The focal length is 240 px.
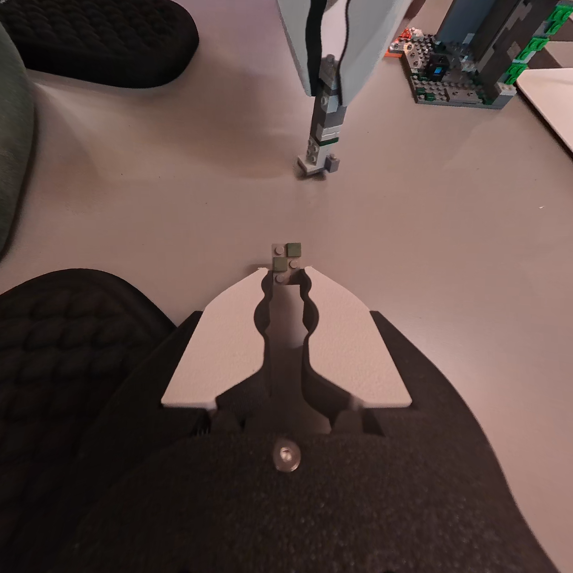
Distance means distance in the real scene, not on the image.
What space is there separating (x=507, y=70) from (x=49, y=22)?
43.5 centimetres

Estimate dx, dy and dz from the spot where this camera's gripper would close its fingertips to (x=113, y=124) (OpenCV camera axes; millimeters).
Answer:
(-149, -131, 63)

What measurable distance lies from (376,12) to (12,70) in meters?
0.273

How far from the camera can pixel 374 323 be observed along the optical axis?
89 millimetres

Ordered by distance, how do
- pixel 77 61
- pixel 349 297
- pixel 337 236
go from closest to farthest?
pixel 349 297 < pixel 337 236 < pixel 77 61

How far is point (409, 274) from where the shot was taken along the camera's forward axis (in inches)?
6.94

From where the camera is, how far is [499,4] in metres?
0.245

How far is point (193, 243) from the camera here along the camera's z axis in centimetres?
17.2

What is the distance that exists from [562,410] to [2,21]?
0.530 metres

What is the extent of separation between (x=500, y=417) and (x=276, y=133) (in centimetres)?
26.9

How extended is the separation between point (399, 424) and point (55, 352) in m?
0.158

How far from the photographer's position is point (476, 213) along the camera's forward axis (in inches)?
7.98

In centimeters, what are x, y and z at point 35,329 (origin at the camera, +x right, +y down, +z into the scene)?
(-13.1, 2.2, 12.5)

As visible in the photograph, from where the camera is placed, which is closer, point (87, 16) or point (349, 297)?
point (349, 297)

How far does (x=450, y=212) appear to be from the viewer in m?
0.200

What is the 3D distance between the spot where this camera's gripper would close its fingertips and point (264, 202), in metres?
0.075

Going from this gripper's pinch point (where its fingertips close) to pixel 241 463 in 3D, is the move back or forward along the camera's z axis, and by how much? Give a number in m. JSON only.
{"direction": "back", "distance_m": 0.096}

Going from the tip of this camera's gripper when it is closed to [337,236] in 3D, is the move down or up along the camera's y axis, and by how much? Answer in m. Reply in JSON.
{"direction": "up", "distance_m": 0.029}

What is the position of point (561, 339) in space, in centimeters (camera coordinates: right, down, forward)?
(19.1, 3.7, 16.7)

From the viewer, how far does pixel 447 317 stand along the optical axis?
0.167 meters

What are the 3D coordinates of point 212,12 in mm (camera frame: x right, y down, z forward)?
(-88, -322, 283)

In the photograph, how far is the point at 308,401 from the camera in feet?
0.251

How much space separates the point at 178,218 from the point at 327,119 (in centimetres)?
12.5

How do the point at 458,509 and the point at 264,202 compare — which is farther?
the point at 264,202

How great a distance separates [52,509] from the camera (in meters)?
0.100

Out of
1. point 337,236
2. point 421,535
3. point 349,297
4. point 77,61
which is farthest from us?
point 77,61

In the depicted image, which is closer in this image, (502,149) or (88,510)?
(88,510)
